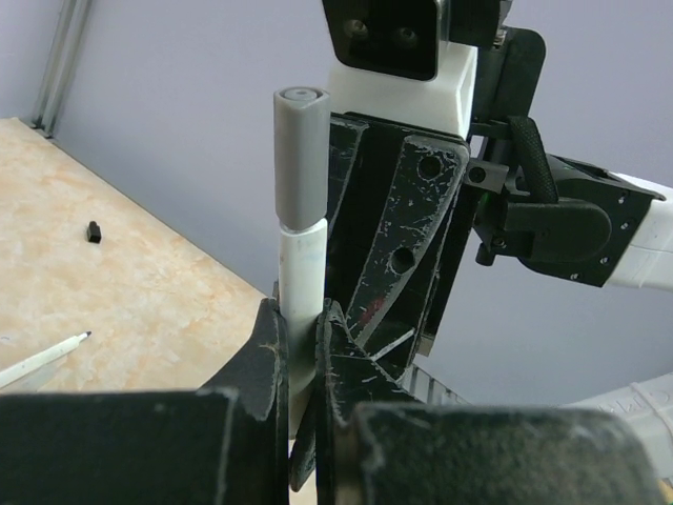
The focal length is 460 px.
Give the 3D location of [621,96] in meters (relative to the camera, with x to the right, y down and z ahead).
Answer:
(0.334, -0.184, 0.554)

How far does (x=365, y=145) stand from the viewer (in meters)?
0.17

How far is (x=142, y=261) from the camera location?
563 mm

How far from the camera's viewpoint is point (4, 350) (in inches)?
14.34

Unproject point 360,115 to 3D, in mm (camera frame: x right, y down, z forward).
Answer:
(9, -54, 179)

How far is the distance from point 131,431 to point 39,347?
1.445 feet

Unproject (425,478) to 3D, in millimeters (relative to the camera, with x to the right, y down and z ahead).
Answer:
(6, 15, 30)

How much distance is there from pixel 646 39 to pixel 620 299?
318 millimetres

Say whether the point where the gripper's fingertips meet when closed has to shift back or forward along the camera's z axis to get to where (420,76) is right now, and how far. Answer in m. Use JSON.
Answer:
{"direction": "forward", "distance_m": 0.019}

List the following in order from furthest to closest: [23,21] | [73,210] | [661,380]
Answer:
[23,21], [73,210], [661,380]

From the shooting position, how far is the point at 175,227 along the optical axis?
75.4 centimetres

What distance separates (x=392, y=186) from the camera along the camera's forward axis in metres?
0.16

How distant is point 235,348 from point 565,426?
52.5 cm

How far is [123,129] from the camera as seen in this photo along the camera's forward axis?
0.73 m

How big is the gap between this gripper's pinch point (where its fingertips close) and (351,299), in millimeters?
20

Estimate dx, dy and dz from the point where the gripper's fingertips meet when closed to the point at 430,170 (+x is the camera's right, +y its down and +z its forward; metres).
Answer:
(0.043, -0.047, 0.010)

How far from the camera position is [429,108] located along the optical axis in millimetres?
171

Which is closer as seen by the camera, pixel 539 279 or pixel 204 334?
pixel 204 334

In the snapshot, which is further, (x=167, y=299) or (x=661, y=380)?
(x=167, y=299)

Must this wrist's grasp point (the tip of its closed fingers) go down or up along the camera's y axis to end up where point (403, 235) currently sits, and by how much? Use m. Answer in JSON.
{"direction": "up", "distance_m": 0.025}

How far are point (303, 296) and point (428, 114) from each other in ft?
0.31

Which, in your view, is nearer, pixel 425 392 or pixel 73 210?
pixel 73 210

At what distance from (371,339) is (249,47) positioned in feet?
1.91

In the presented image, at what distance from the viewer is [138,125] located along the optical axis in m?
0.72

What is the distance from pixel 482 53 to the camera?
0.22 meters

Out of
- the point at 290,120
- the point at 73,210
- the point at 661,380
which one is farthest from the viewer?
the point at 73,210

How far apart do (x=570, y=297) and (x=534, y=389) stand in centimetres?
15.3
